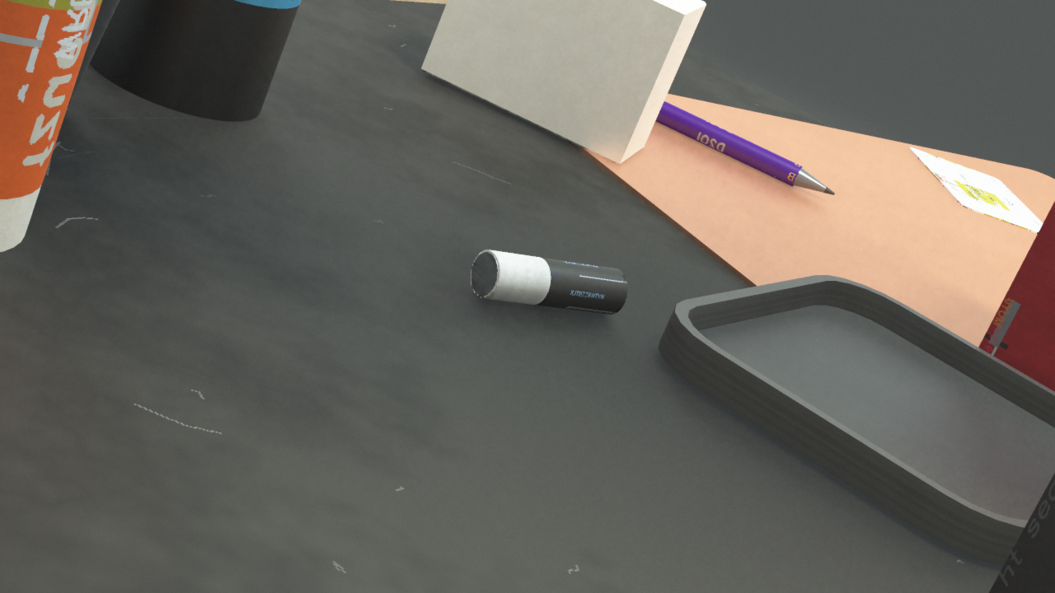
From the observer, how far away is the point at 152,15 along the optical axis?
0.611 meters

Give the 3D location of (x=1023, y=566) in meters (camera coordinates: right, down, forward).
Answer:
(0.084, 0.046, 0.334)

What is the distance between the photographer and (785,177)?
83.4 centimetres

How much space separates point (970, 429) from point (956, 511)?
9.6 centimetres

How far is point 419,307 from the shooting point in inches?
21.60

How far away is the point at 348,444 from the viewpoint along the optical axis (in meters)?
0.454

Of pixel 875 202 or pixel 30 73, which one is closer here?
pixel 30 73

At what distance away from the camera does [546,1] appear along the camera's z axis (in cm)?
75.2

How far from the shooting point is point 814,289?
0.673 meters

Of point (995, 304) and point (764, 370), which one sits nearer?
point (764, 370)

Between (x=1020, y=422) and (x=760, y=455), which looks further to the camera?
(x=1020, y=422)

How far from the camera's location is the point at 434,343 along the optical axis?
53.0cm

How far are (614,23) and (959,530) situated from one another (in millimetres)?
285

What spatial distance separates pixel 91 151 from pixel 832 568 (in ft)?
0.781

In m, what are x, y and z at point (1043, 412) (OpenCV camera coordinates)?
(0.174, 0.039, 0.662)

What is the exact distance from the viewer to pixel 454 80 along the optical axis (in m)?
0.770

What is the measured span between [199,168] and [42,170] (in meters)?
0.108

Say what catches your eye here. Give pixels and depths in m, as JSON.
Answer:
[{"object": "tray", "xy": [880, 398], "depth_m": 0.617}, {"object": "card", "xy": [980, 192], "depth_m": 0.975}]
